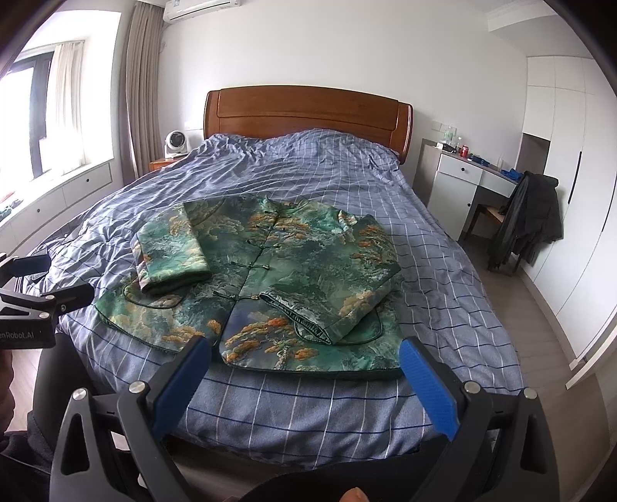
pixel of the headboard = (308, 111)
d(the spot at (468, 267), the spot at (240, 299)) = 60.0 centimetres
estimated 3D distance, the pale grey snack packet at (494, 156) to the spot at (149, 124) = Not found
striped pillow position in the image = No striped pillow in view
